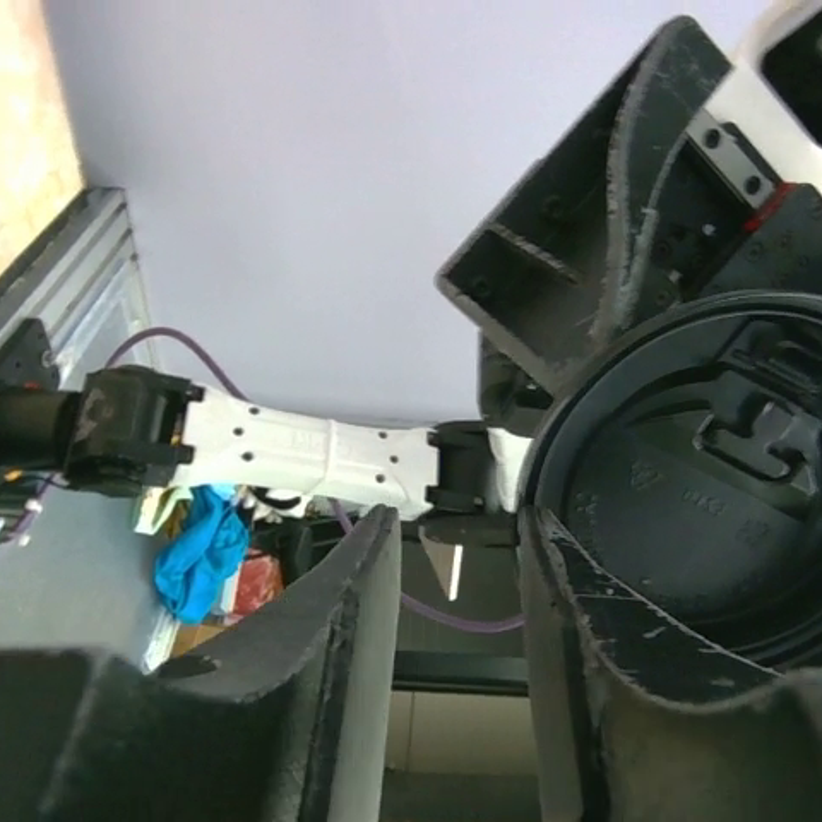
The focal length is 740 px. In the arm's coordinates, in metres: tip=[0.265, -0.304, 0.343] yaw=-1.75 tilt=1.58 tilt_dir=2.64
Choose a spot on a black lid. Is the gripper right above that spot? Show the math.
Black lid: at (749, 454)
Where the gripper would land: (455, 507)
Error right in the image ≈ -0.008 m (as if seen from straight overhead; perspective puts the point's pixel right of the landing spot)
Error up in the image ≈ -0.015 m (as if seen from straight overhead; perspective puts the point's pixel above the landing spot)
Image right, in the arm's axes = (cos(yaw), sin(yaw)) = (cos(-1.75), sin(-1.75)) = (-0.178, -0.984)
Image up, in the arm's axes = (-sin(yaw), cos(yaw)) = (0.984, -0.178)
Move = error right · image right + error up · image up = -0.008 · (-0.178, -0.984) + (-0.015) · (0.984, -0.178) = (-0.013, 0.011) m
Goal = tip + move = (0.265, -0.304) + (-0.013, 0.011) = (0.252, -0.293) m
Distance to move = √((-0.013)² + 0.011²) = 0.017 m
Lined up (within 0.02 m)? 0.017 < 0.02, so yes
